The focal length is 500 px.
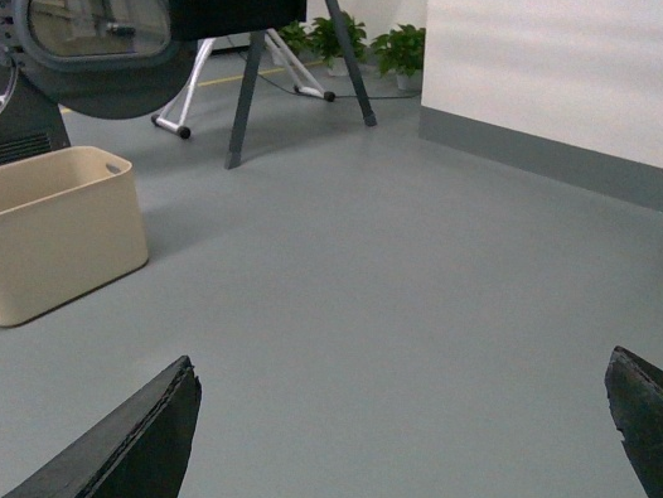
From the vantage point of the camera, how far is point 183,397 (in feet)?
0.303

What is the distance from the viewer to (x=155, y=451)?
0.270 feet

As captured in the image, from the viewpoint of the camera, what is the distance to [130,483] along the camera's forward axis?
0.247 ft

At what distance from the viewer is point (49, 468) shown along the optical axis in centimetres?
7.2

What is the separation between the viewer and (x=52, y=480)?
68 millimetres

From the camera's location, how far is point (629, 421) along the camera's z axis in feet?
0.289

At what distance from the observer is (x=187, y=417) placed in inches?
3.70

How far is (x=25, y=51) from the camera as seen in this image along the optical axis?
1.227 metres

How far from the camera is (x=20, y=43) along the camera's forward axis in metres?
1.219
